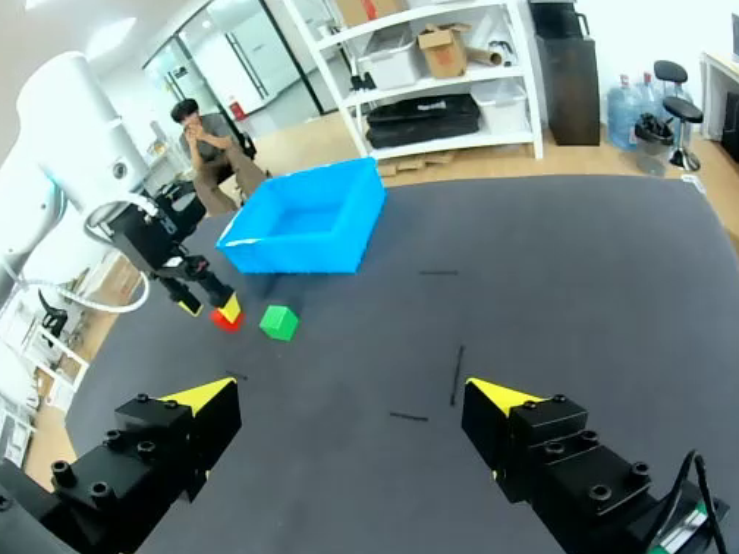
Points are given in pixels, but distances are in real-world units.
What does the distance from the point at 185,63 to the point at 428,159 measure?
3840 mm

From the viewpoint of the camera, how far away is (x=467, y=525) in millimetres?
171

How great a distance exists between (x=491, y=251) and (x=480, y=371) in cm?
14.6

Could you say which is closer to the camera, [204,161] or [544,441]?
[544,441]

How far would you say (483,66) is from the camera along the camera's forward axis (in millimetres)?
1281

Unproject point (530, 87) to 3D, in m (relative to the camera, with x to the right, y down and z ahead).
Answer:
(0.846, -0.992, 1.242)

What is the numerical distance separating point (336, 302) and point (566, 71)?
5.899 feet

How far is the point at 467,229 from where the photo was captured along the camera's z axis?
14.76 inches

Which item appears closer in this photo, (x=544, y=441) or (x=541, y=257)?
(x=544, y=441)

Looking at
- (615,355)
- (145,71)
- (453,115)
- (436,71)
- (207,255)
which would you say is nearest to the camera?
(615,355)

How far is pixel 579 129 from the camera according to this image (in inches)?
54.47

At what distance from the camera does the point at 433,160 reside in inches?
70.90

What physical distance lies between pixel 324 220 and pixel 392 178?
153.3 centimetres

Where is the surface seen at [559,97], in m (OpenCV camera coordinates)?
(1.088, -1.020, 1.303)

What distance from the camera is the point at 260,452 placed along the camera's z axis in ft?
0.892

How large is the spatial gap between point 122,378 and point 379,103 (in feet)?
6.865

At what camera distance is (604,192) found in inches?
12.59

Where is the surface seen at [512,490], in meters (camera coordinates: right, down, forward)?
(0.040, 0.060, 0.065)

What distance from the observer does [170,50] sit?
109.89 inches

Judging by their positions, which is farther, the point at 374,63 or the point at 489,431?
the point at 374,63

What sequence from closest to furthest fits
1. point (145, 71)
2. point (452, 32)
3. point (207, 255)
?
1. point (207, 255)
2. point (452, 32)
3. point (145, 71)

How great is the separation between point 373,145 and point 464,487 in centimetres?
195.0

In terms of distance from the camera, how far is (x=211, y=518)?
8.91 inches
